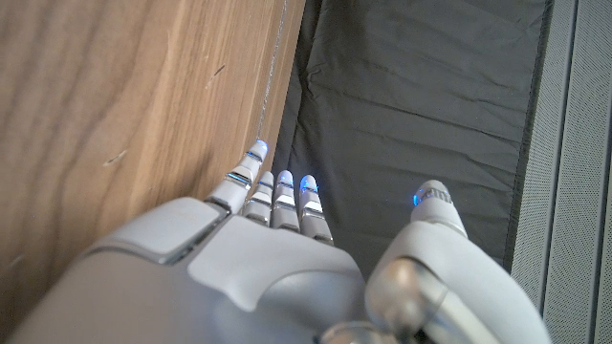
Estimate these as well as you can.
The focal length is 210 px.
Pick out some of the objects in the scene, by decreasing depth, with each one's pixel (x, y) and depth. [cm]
- grey perforated panel: [534, 226]; 118.8 cm
- dark grey fabric sheet: [385, 98]; 67.3 cm

